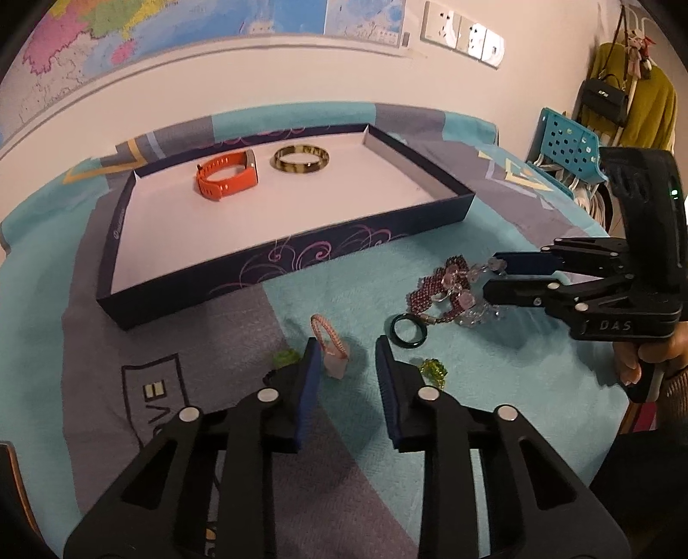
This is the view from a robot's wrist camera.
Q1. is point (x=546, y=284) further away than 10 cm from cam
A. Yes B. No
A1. A. Yes

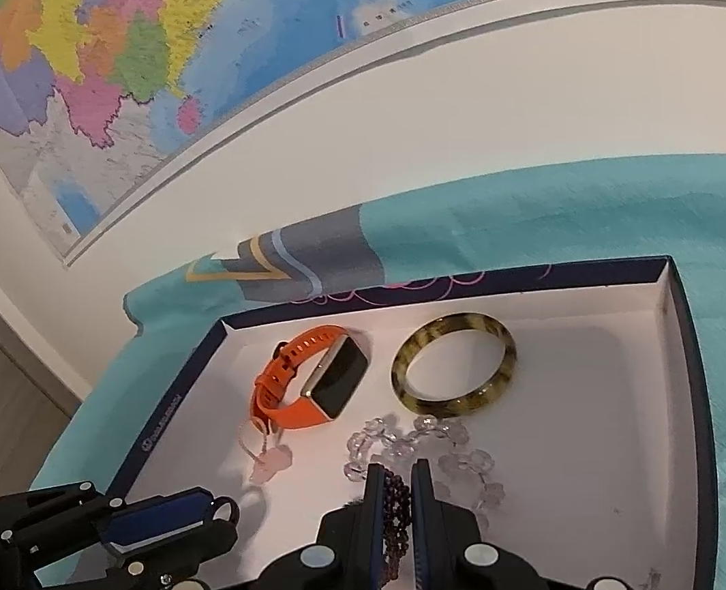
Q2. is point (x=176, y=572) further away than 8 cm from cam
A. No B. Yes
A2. B. Yes

